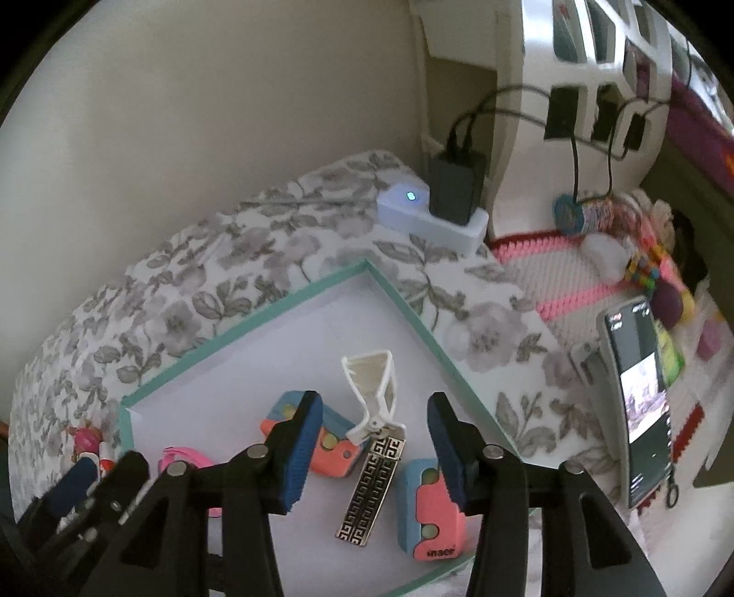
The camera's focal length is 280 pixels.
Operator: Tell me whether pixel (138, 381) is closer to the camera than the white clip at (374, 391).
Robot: No.
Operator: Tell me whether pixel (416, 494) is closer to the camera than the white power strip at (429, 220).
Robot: Yes.
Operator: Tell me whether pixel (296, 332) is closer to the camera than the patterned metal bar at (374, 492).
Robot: No.
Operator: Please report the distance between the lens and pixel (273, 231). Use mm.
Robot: 314 mm.
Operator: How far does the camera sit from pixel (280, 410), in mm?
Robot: 183 mm.
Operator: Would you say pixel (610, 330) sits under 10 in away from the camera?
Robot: Yes.
